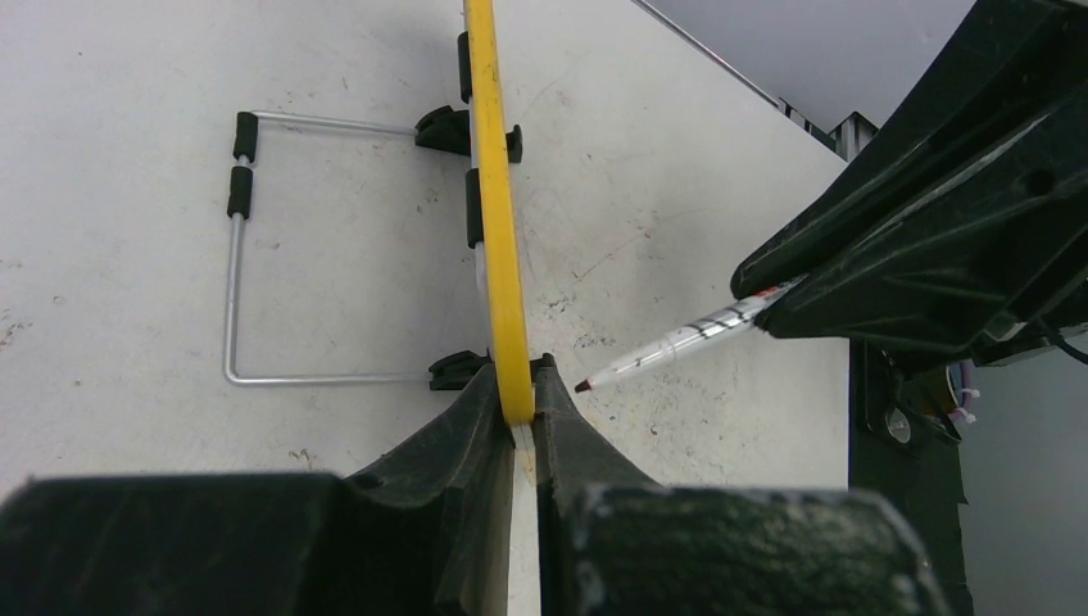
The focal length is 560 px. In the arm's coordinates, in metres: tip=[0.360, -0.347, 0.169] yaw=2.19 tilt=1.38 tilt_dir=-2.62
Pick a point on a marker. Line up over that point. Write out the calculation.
Marker: at (722, 324)
Spot straight below the gripper: (391, 475)
Gap right in the image ≈ 0.063 m
Gap up in the image ≈ 0.025 m
Image right, in the arm's axes = (cos(yaw), sin(yaw)) = (cos(2.19), sin(2.19)) = (-0.580, 0.814)
Image up, in the arm's axes = (-sin(yaw), cos(yaw)) = (-0.814, -0.580)
Move = gap right × image right + gap up × image up = 0.063 × (-0.580, 0.814) + 0.025 × (-0.814, -0.580) = (-0.057, 0.037) m
Target = tip + move = (0.360, -0.347) + (-0.057, 0.037) = (0.303, -0.310) m
Length of the move = √((-0.057)² + 0.037²) = 0.068 m
Lined up before the move (within 0.02 m)? 0.068 ≥ 0.02, so no
